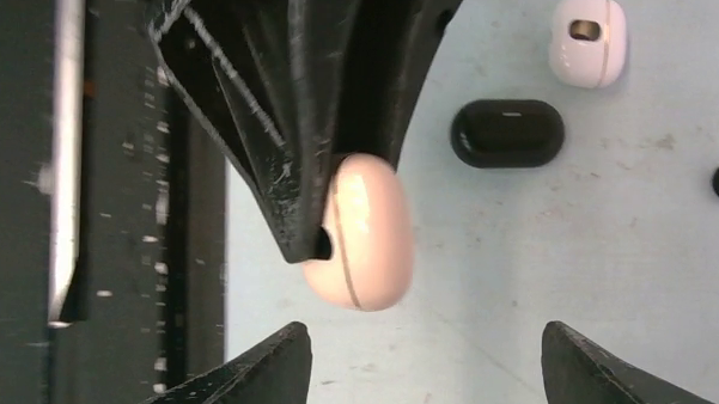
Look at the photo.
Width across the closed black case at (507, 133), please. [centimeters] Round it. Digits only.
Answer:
4
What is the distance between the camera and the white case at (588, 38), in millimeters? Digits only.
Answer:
295
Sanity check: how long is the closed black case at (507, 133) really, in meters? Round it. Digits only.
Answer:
0.07
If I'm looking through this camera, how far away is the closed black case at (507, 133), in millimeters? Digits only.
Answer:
289
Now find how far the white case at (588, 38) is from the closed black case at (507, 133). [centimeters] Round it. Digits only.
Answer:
7
